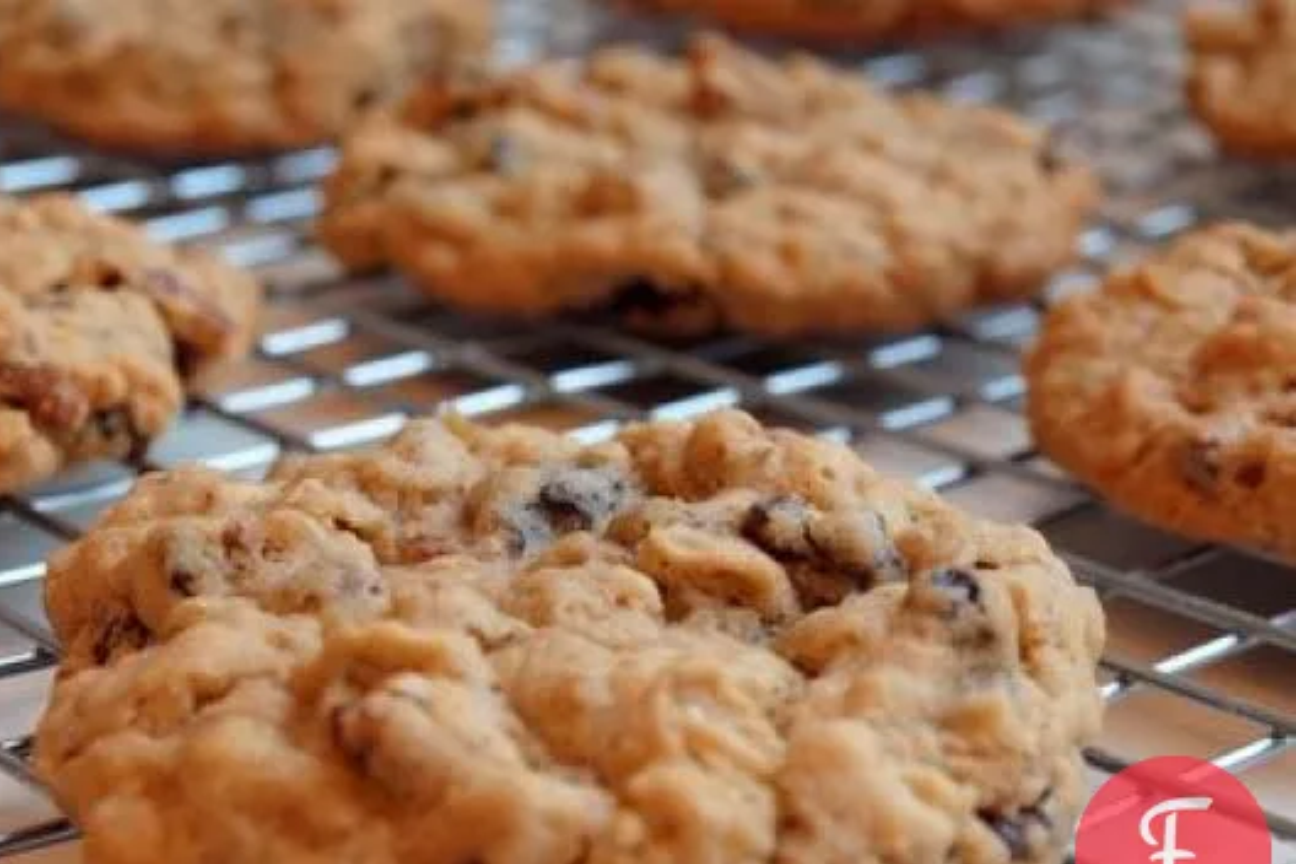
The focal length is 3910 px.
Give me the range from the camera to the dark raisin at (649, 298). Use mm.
Close to 399 mm.
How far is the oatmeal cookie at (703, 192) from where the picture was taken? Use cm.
Close to 41.2 cm.
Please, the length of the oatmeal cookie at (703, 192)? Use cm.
My estimate is 8.0 cm.
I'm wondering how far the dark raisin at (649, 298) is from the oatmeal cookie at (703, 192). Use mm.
Estimated: 19 mm.
